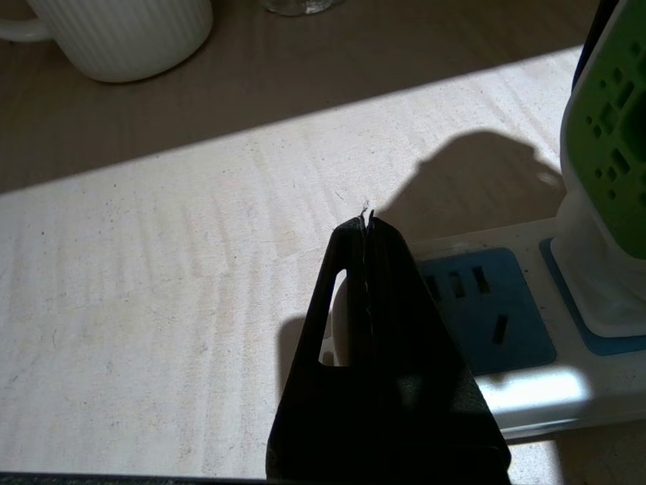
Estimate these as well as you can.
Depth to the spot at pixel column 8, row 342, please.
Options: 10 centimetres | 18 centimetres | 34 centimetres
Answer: 18 centimetres
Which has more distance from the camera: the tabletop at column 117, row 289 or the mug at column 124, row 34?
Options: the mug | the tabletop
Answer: the mug
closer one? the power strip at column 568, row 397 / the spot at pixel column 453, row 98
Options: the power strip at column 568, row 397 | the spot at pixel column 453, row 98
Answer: the power strip at column 568, row 397
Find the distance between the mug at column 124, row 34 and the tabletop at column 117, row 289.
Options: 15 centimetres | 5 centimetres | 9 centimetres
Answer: 15 centimetres
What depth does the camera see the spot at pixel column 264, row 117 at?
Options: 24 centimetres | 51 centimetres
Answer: 24 centimetres
